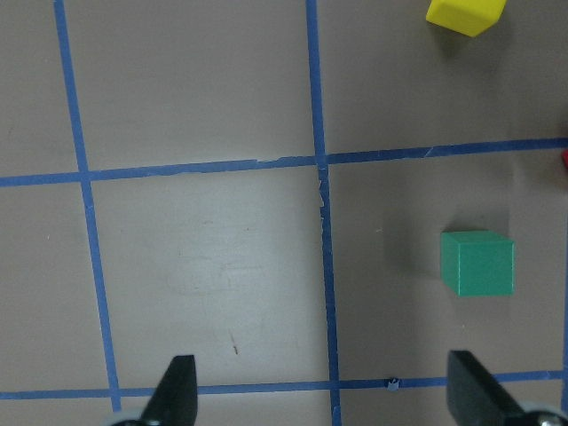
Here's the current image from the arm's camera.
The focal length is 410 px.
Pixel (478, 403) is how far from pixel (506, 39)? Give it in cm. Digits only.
36.6
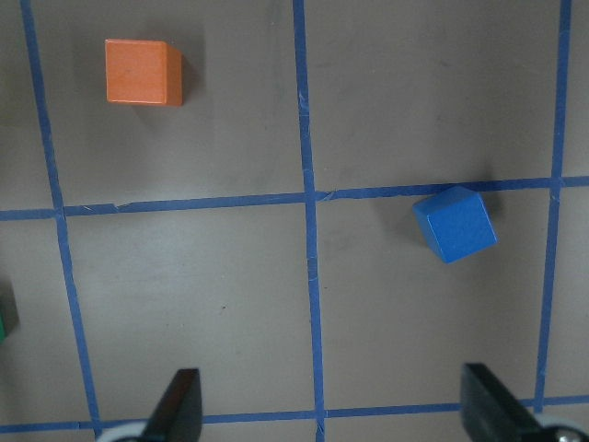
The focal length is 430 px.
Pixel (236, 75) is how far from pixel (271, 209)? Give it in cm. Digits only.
12.8
